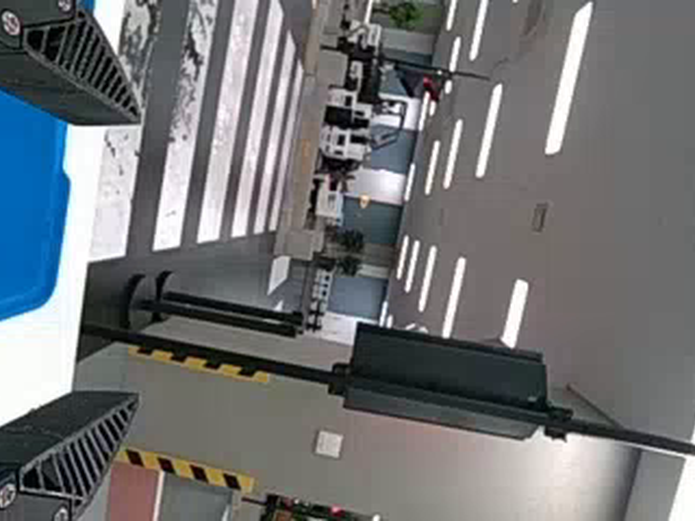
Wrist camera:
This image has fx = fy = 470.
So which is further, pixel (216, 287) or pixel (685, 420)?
pixel (216, 287)
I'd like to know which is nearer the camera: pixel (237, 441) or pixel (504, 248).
pixel (237, 441)
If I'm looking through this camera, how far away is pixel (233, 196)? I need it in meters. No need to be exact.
4.1m
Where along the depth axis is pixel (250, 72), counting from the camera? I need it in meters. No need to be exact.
3.8m
